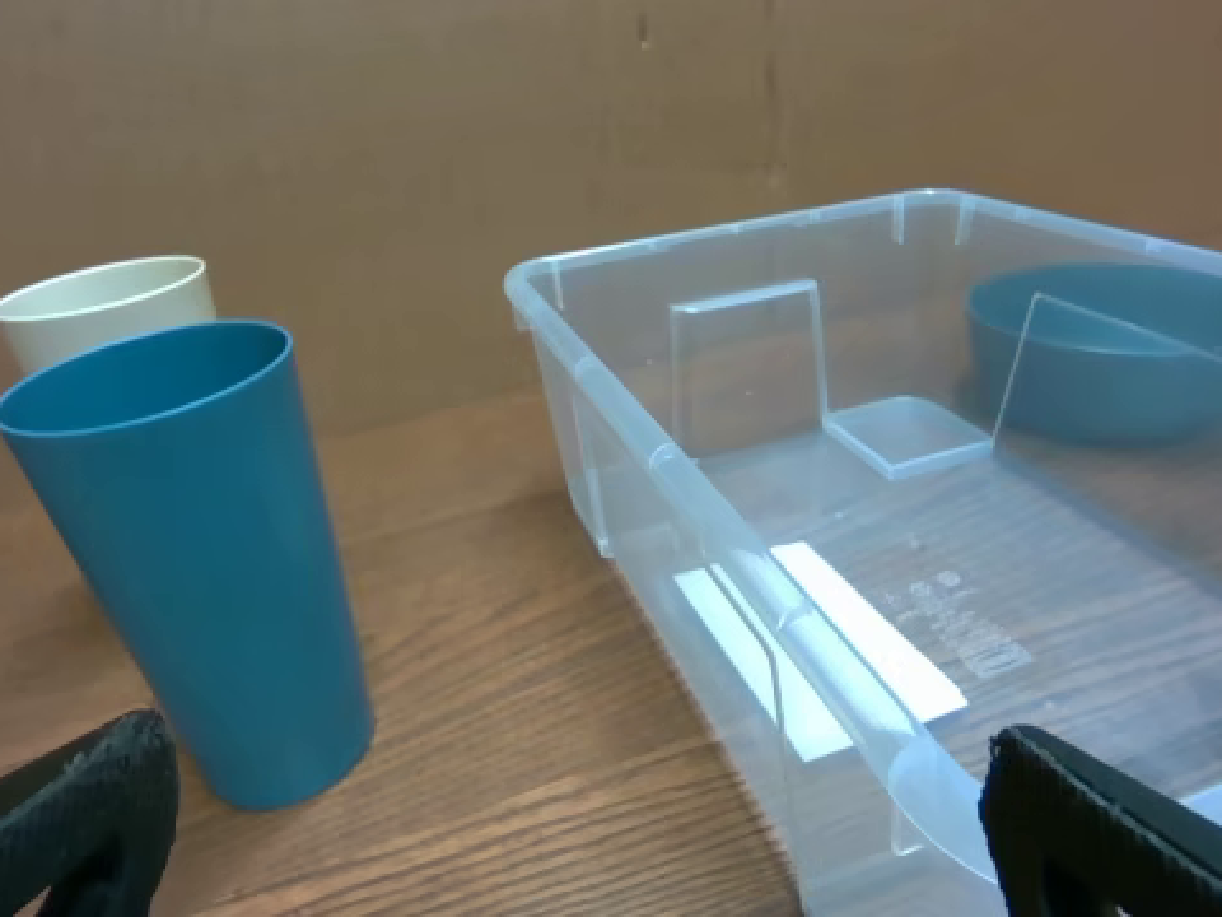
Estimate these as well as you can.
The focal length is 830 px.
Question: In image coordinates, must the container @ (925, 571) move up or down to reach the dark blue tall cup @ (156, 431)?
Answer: Up

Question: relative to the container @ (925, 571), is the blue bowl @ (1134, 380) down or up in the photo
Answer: Up

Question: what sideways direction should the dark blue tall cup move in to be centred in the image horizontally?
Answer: Right

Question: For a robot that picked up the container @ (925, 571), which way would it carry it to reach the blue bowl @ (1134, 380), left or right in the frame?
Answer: Right

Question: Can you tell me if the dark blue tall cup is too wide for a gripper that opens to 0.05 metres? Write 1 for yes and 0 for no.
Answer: 1

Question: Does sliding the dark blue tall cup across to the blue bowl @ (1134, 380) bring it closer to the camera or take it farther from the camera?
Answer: Farther

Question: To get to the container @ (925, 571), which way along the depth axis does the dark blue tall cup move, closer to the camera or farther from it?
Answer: Farther

